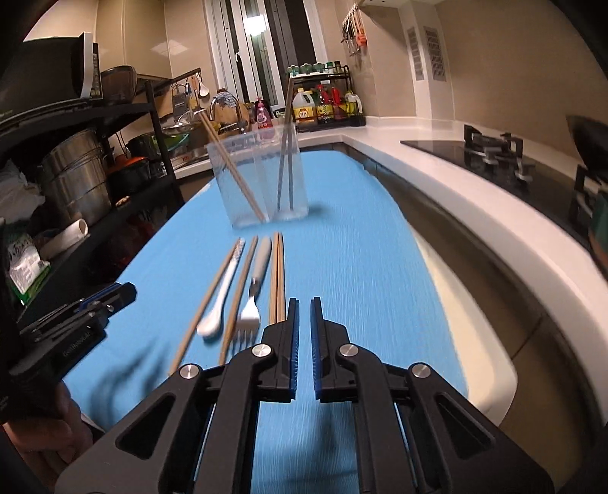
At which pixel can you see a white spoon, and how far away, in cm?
(224,292), 25.0 cm

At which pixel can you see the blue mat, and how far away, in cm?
(350, 247), 29.1 cm

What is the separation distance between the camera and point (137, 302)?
26.3 centimetres

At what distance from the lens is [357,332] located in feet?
0.61

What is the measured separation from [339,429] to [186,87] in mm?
1827

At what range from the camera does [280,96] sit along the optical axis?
1.37m

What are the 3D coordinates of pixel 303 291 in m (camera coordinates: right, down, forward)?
(-0.001, 0.044, 0.240)

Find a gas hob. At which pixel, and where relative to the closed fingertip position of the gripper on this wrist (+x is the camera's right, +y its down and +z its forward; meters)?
(494, 151), offset (0.355, -0.219, 0.170)

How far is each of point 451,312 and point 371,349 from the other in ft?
0.28

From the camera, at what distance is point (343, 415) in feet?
0.41

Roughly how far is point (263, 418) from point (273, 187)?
32.7 cm

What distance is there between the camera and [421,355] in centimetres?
15.1

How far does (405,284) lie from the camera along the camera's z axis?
21.9 centimetres

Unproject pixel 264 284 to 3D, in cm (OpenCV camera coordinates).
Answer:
(-4.5, 4.0, 25.8)

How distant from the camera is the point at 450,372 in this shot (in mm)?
130

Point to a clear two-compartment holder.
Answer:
(262,178)

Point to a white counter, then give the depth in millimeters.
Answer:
(456, 178), 302 millimeters

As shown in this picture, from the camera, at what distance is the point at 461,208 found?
255 mm

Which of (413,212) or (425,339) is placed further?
(413,212)

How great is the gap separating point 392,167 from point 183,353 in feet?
1.68

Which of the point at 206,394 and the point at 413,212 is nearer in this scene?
the point at 206,394

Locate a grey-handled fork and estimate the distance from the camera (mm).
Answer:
(254,288), 248 mm

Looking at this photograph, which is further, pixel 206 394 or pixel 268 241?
pixel 268 241
